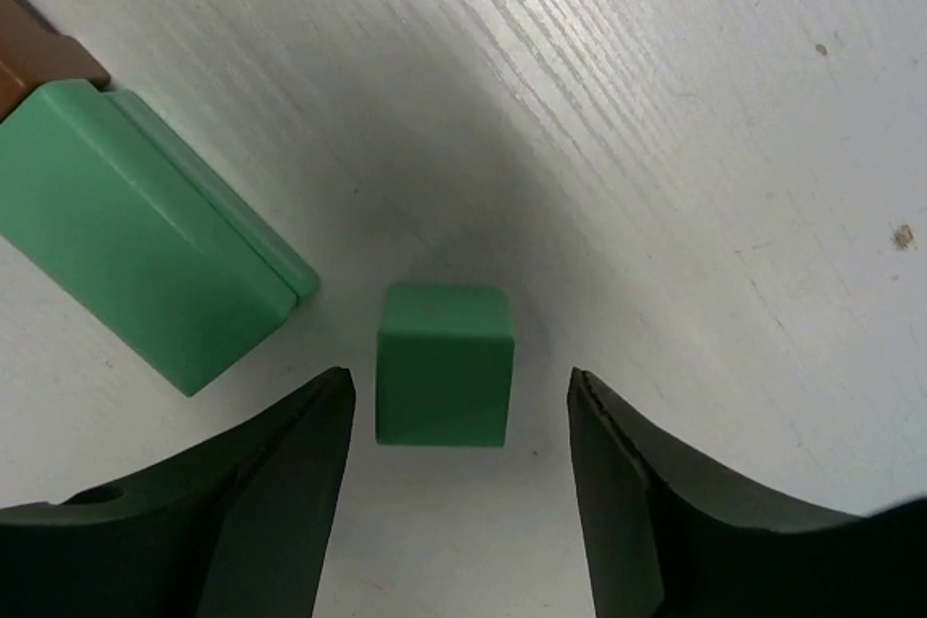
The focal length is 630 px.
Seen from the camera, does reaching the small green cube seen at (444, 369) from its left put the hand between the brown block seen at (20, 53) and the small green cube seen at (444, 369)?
yes

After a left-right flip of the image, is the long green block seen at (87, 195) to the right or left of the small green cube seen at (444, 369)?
right

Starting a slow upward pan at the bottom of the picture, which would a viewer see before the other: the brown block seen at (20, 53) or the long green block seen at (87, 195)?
the long green block

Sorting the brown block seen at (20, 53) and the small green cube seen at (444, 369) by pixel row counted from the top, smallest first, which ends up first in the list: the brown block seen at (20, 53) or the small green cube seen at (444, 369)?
the brown block

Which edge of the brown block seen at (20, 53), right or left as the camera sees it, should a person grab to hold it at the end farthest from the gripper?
left

